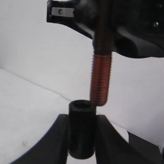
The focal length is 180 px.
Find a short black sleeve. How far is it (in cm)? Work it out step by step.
Pixel: (82, 133)
Opposite edges: (82, 100), (82, 159)
Apparent span = 159 − 100 = 59 px
True span ≈ 3.6 cm
Depth = focal length × true span ÷ apparent span = 180 × 3.6 ÷ 59 = 11.0 cm
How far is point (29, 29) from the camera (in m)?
0.672
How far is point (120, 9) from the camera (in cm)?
7.5
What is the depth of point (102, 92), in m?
0.088
